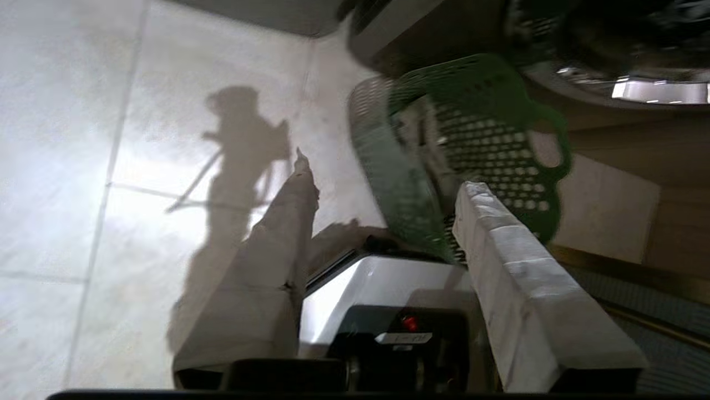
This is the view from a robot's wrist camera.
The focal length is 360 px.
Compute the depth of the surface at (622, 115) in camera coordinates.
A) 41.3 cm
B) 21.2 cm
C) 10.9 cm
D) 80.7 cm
D)
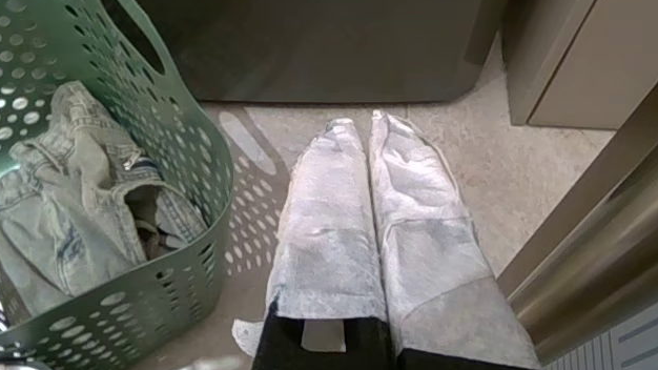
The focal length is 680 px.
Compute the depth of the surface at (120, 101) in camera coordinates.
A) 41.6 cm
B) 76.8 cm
B)
